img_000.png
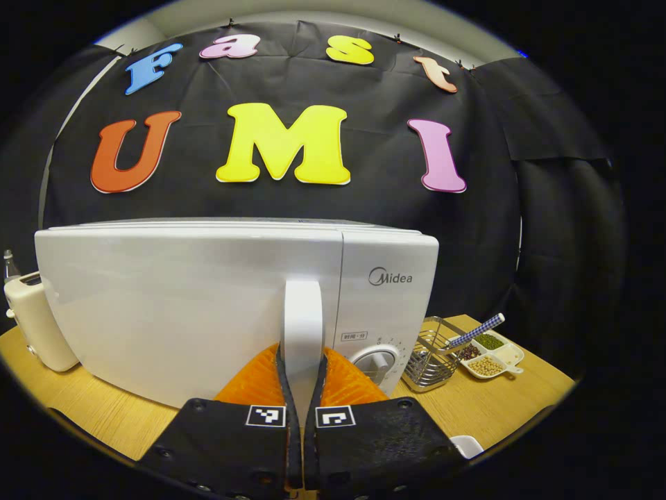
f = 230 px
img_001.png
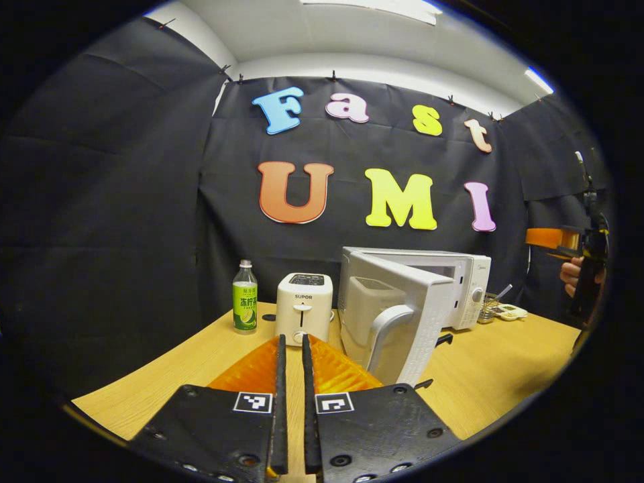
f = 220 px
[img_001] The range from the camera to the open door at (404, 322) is 16.6 cm.
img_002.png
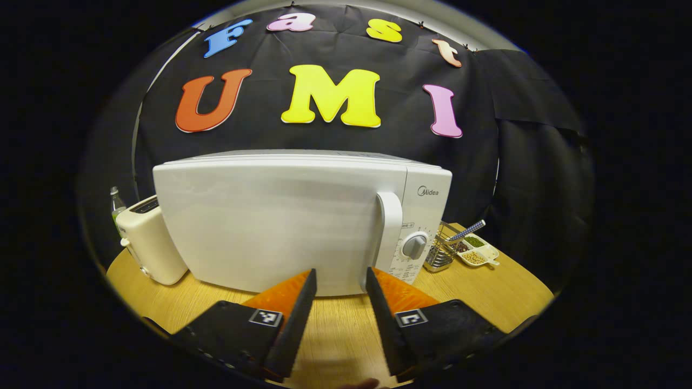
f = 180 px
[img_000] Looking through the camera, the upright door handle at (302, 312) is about 10.8 cm away.
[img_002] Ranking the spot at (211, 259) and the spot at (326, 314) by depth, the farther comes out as the spot at (326, 314).
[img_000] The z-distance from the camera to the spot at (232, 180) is 47.9 cm.
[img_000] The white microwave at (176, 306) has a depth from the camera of 10.9 cm.
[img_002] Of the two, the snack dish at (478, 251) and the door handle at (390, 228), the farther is the snack dish.
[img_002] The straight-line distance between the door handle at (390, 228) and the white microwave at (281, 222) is 11.0 cm.
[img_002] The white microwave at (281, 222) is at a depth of 16.8 cm.
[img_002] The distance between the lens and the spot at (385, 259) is 17.5 cm.
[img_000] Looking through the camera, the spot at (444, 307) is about 60.6 cm away.
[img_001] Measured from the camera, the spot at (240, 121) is 77.4 cm away.
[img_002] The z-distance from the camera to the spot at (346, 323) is 18.7 cm.
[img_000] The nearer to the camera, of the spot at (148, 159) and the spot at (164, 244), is the spot at (164, 244).
